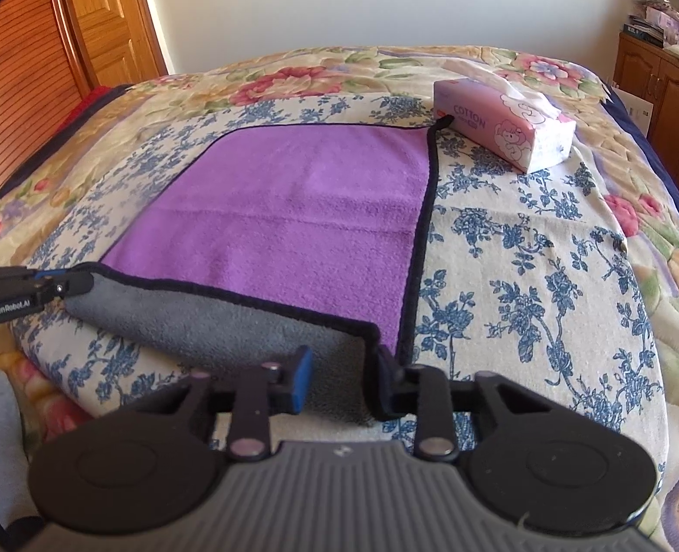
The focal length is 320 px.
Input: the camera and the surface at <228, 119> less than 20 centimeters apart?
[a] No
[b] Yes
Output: [a]
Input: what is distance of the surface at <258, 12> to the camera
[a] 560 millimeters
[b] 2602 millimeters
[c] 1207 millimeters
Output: [c]
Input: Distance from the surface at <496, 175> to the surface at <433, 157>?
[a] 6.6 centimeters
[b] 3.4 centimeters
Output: [a]
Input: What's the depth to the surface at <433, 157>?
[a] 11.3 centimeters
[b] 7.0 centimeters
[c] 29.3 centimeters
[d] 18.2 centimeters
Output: [c]
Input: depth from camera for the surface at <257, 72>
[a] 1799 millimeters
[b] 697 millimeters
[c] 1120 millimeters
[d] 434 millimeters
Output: [b]
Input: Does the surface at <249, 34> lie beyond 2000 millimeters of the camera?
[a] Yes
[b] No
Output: [b]
